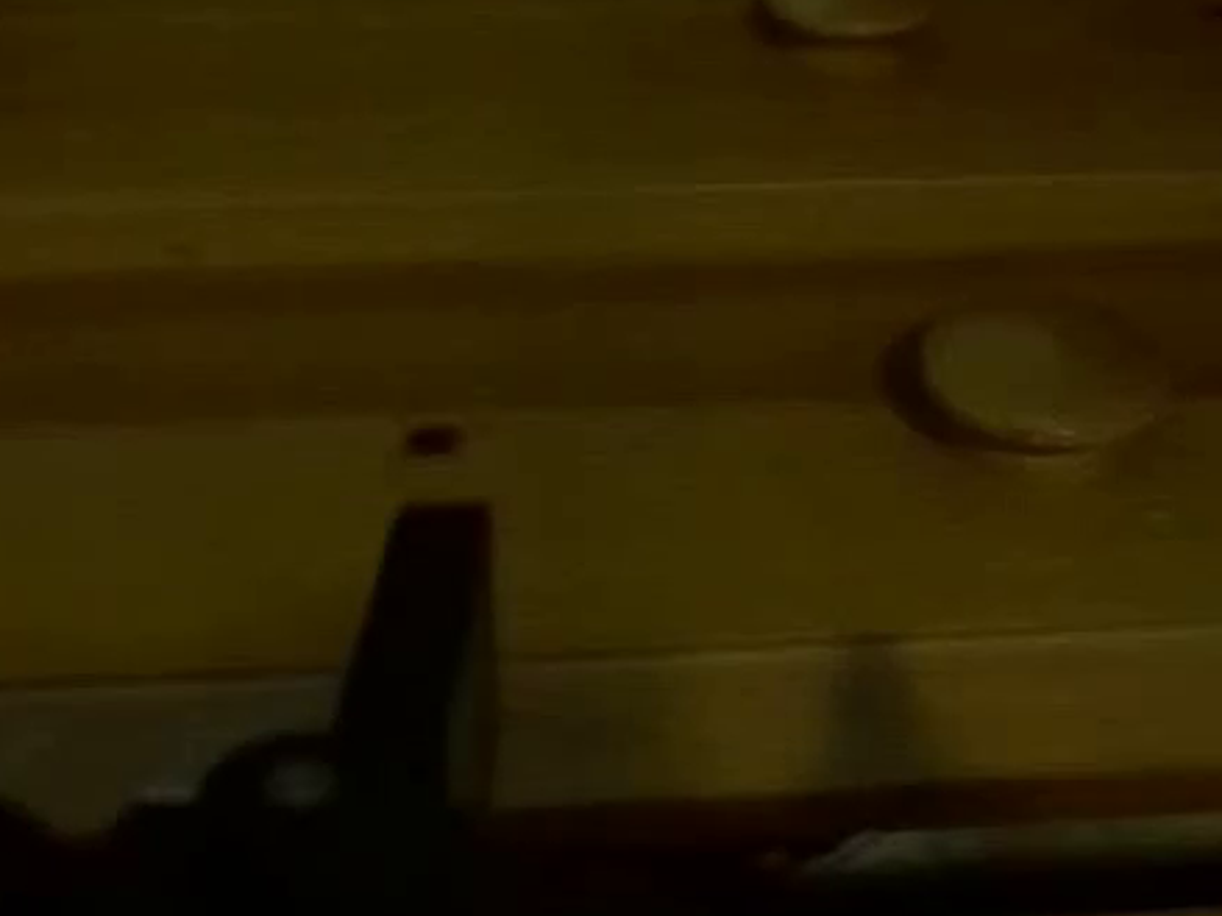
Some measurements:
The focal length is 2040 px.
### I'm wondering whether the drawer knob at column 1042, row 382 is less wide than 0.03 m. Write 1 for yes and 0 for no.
0

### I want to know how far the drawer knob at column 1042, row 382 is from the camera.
37.3 cm.

